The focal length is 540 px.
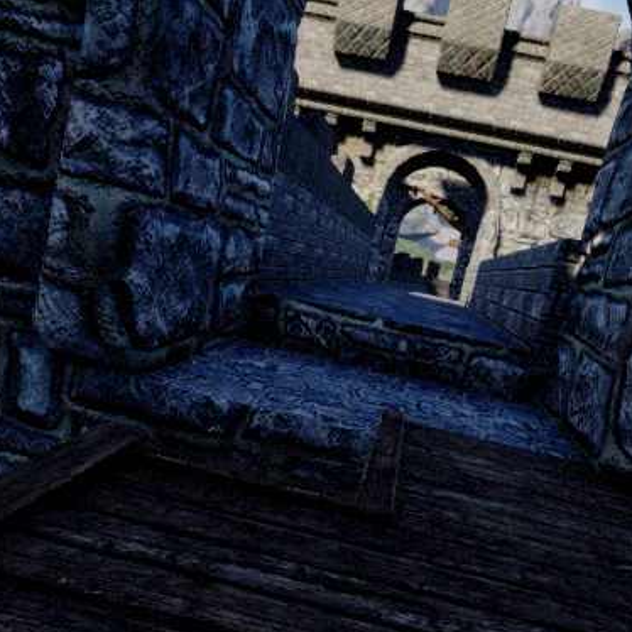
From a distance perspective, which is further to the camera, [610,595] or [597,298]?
[597,298]

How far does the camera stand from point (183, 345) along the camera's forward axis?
12.7ft

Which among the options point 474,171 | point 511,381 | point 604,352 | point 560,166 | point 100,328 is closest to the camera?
point 100,328

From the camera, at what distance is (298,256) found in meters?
6.81

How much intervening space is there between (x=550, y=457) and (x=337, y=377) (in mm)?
1756

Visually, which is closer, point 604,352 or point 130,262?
point 130,262

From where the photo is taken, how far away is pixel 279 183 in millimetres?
5454

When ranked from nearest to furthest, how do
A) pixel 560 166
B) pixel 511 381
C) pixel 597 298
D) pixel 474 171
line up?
1. pixel 597 298
2. pixel 511 381
3. pixel 560 166
4. pixel 474 171

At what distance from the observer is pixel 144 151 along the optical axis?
9.89ft

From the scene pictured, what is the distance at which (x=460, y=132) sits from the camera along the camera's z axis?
1379cm

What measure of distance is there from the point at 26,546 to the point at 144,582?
342mm

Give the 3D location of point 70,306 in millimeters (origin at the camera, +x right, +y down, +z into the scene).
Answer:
(-1299, -28, 3062)

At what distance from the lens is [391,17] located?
1339cm

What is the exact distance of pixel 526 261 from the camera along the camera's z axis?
5.96 m

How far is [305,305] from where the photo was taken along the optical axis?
5.03 m

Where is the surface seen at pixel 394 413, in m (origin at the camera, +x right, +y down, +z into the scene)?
(0.51, 0.63, 3.36)

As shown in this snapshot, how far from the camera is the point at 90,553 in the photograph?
147 centimetres

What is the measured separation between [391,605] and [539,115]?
14183mm

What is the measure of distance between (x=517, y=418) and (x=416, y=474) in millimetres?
1954

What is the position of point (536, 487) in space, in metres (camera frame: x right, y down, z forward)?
(1.12, 0.87, 2.57)

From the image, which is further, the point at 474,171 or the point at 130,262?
the point at 474,171

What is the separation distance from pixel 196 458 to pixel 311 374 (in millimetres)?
2175

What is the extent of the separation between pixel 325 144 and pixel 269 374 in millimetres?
6759
